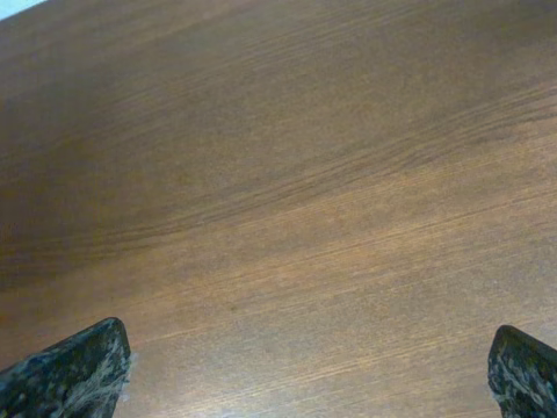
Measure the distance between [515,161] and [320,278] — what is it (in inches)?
8.62

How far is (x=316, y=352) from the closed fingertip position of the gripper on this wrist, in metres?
0.283

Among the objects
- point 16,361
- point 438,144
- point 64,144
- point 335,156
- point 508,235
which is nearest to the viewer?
point 508,235

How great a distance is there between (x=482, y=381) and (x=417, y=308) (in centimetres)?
8.0

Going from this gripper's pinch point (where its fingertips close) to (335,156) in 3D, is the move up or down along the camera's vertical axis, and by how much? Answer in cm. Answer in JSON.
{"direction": "up", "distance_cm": 9.0}

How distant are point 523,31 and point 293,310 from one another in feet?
1.218

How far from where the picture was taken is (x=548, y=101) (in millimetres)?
341

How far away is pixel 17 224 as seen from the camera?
1.677 feet

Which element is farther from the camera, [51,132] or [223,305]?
[51,132]

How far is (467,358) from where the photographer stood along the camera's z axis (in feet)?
1.032

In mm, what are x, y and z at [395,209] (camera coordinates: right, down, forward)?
(116, 1, 364)

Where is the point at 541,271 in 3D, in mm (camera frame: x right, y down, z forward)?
(233, 55, 311)

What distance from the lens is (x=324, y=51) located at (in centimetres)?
43.1

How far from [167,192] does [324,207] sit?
0.187 meters

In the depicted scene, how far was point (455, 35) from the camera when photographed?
15.19 inches

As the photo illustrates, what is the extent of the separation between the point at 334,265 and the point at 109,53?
42.3 cm

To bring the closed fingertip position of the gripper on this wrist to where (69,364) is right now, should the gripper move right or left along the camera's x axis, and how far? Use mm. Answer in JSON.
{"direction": "left", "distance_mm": 48}

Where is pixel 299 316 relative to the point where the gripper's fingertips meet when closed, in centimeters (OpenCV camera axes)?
(1.3, 7.2, 27.5)

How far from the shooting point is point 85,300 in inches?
17.81

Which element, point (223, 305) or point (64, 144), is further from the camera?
point (64, 144)

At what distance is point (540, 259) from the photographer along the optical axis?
1.027 feet

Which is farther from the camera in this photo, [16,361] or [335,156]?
[16,361]

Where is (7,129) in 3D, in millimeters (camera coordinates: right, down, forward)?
(-374, -111, 560)

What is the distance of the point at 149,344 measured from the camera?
1.359ft

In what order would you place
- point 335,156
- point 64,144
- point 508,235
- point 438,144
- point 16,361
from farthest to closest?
1. point 64,144
2. point 16,361
3. point 335,156
4. point 438,144
5. point 508,235

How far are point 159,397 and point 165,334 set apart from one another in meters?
0.061

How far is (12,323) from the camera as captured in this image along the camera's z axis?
47.6 cm
